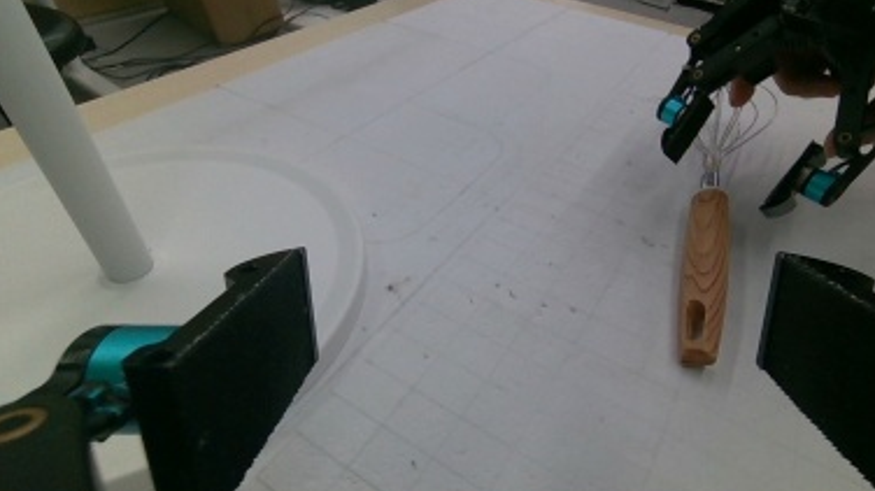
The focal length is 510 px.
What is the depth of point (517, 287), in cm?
25.5
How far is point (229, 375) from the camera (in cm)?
6.8
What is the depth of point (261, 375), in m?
0.077
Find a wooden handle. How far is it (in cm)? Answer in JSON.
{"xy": [706, 231], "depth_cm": 26.8}
